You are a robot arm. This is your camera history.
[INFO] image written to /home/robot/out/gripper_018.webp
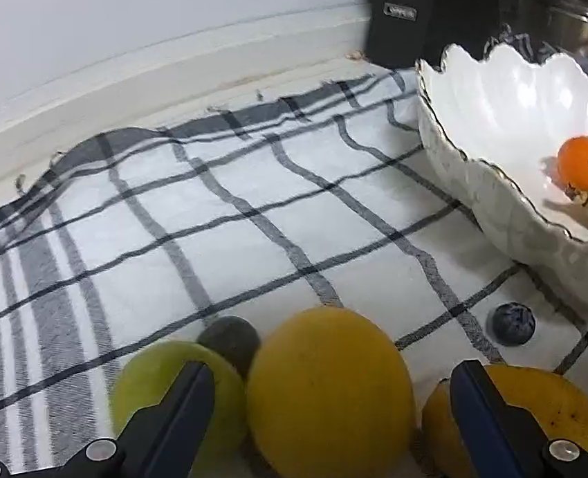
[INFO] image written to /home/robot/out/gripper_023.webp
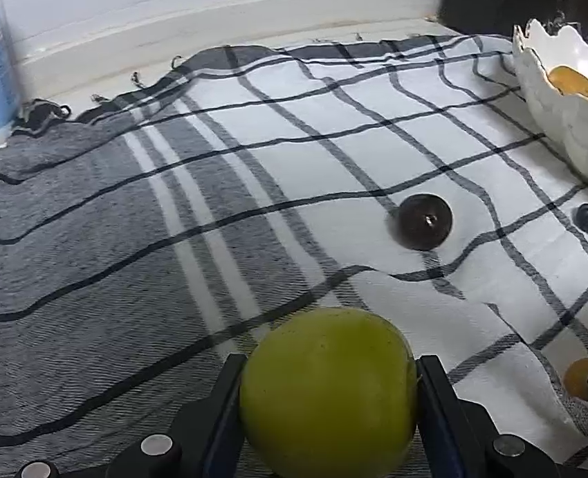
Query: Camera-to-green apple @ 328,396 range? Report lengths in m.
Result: 0.085 meters.
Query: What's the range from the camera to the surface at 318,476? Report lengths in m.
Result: 0.086 meters.
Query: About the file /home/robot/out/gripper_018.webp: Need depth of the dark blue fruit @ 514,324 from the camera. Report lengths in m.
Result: 0.168 meters.
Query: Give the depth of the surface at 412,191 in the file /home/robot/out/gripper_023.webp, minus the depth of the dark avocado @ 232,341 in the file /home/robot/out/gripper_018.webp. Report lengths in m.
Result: 0.075 meters.
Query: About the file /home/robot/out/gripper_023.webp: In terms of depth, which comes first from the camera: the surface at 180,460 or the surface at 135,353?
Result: The surface at 180,460.
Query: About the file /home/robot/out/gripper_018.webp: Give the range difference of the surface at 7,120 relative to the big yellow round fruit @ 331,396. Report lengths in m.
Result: 0.201 meters.
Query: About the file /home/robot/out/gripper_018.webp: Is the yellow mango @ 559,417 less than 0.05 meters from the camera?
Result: No.
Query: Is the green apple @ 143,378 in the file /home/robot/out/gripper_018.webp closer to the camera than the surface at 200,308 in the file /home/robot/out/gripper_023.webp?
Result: Yes.
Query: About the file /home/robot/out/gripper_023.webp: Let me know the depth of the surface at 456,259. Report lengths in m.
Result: 0.202 meters.
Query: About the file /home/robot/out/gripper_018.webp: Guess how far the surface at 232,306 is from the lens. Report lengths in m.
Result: 0.202 meters.
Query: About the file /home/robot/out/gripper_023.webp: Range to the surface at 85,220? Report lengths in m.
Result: 0.219 meters.
